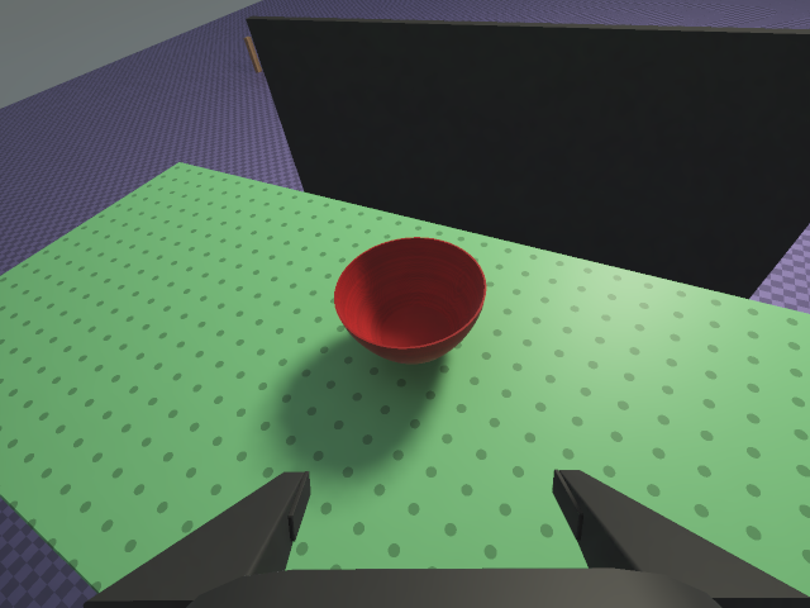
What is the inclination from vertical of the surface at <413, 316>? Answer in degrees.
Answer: 90°.
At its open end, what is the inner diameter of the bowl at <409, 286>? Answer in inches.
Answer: 6.0 inches.
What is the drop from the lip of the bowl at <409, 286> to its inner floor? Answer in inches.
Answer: 3.1 inches.
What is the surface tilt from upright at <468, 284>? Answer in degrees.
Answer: 21°.
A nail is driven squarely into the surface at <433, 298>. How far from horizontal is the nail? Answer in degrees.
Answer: 33°.
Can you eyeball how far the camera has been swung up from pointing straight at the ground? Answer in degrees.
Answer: 42°.
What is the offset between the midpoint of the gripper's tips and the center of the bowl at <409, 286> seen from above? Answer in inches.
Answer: 9.6 inches.
